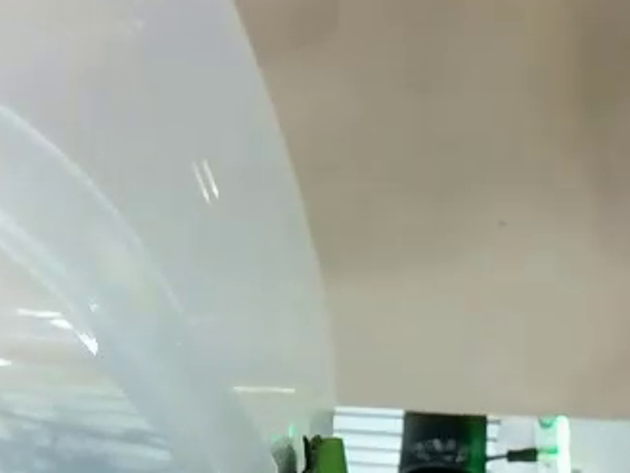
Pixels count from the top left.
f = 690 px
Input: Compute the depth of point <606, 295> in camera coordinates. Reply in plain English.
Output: 33.5 cm, roughly.
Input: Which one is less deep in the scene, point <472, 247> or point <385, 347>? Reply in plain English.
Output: Should be point <472, 247>.
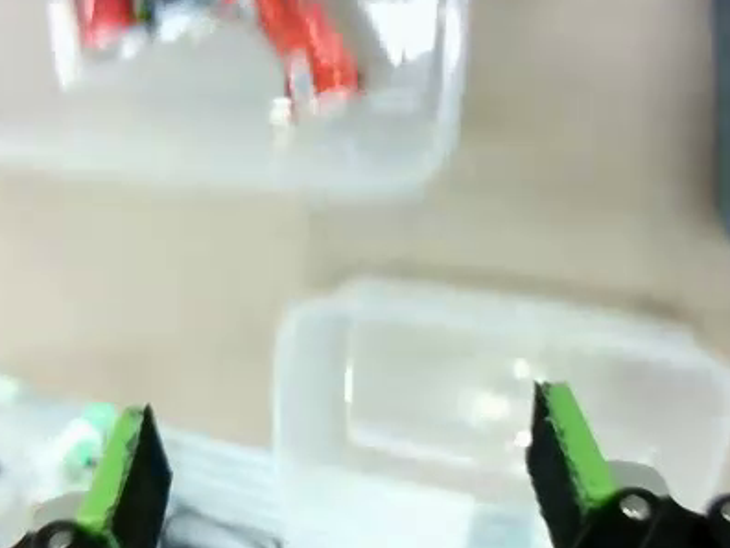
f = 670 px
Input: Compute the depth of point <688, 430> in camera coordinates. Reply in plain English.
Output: 51.6 cm, roughly.
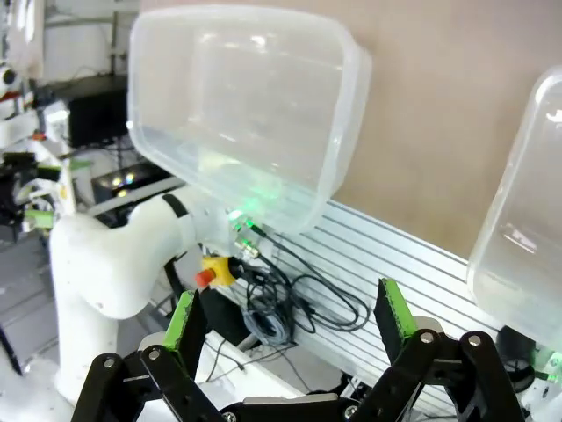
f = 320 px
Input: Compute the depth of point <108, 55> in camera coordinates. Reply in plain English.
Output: 183.5 cm, roughly.
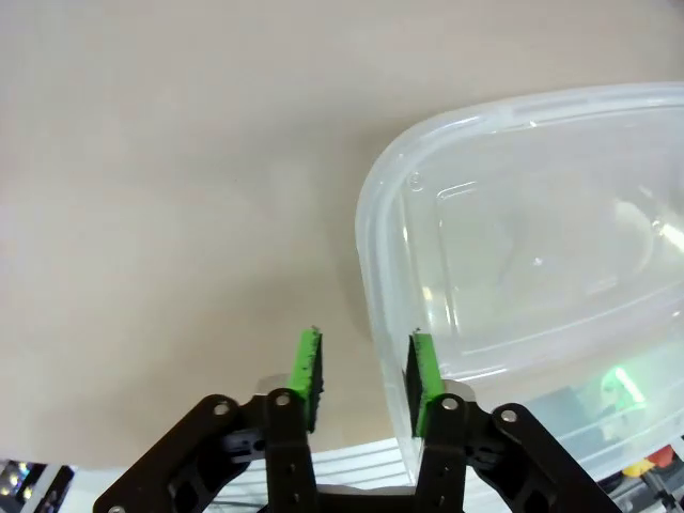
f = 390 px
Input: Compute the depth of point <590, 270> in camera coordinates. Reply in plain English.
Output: 22.8 cm, roughly.
